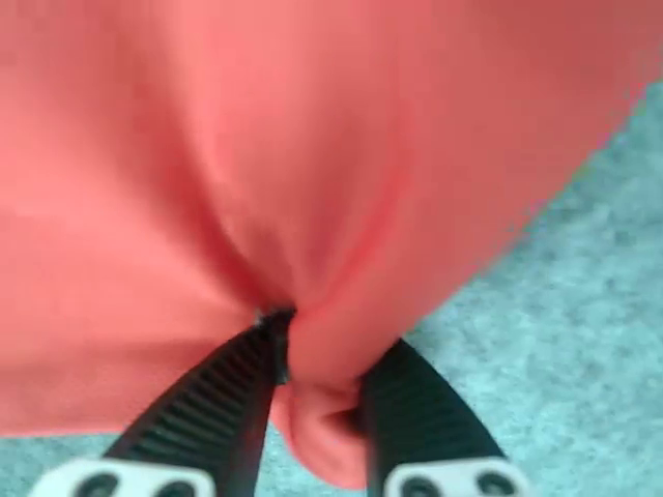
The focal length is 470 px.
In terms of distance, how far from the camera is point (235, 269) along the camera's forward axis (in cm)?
11.0

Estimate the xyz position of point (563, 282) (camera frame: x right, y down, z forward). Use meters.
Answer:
(0.053, 0.008, 0.113)

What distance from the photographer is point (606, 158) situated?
95 millimetres

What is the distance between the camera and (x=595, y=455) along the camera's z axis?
0.508 feet

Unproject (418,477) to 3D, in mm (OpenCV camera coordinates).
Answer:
(12, 36, 74)

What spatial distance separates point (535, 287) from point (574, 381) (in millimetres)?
40

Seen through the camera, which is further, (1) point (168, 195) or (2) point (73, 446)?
(2) point (73, 446)

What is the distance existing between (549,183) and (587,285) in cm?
3.4

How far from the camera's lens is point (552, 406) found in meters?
0.139

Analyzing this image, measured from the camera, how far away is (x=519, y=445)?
14.9 centimetres

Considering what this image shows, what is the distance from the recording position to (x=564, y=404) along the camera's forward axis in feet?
0.455

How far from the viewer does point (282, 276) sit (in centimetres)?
11.1

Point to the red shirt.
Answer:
(311,156)

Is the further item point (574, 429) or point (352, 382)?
point (574, 429)

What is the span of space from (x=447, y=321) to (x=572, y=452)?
0.078m

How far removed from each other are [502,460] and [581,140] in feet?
0.199

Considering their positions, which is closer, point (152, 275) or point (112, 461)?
point (112, 461)

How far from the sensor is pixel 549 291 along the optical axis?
4.49 inches
